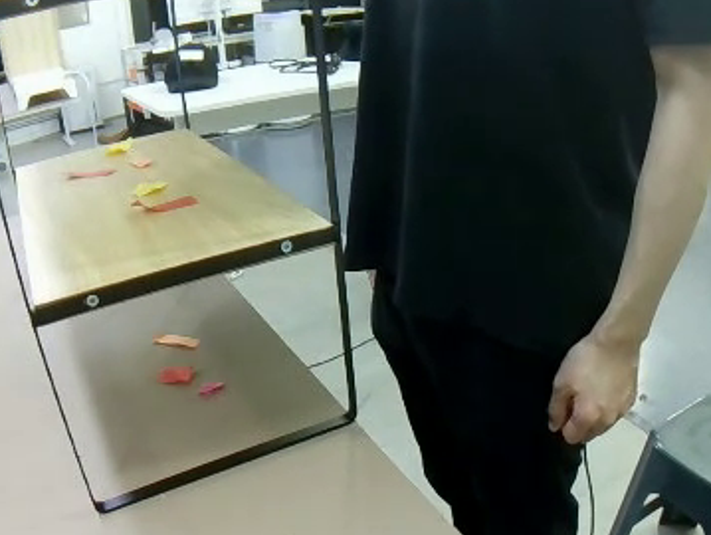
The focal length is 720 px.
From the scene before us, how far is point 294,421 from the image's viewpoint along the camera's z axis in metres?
0.549

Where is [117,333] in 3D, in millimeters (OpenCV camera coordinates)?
(-245, 64, 703)

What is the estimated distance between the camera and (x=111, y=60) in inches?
225.03

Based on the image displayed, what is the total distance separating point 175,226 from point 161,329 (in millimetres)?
238

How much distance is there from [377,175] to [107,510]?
0.412 metres

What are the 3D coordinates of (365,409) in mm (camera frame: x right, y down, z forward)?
(28, 414, 2058)

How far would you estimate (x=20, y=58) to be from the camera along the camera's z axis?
222.6 centimetres

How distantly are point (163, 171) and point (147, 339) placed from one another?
0.169m

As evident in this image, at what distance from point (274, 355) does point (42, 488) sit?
0.242 meters

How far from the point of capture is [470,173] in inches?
22.93

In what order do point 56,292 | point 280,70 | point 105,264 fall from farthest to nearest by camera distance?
point 280,70 → point 105,264 → point 56,292

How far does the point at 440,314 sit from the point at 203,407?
0.230 metres

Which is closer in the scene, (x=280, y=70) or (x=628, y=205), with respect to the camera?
(x=628, y=205)

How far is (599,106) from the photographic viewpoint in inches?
20.74

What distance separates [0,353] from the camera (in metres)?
0.689

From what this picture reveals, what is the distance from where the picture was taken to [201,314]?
73.1 cm

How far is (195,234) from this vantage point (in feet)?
1.576

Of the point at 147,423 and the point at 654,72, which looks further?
the point at 147,423

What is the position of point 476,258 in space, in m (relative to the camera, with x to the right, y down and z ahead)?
(0.103, -0.009, 0.606)

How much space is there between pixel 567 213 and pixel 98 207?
0.384 metres

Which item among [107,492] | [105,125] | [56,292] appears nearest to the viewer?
[56,292]

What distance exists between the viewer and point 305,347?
2419mm

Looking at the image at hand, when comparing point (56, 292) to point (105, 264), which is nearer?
point (56, 292)
